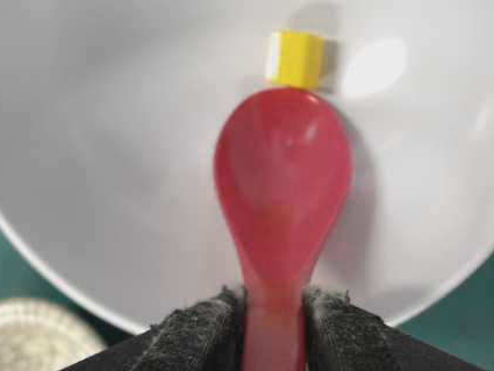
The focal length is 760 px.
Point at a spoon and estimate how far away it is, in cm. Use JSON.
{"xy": [281, 191], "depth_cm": 20.6}
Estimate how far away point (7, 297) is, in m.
0.273
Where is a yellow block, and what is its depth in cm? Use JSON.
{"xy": [296, 59], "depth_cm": 21.5}
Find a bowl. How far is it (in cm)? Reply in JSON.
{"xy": [94, 156], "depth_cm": 21.7}
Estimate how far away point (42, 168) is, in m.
0.204
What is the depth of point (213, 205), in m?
0.224
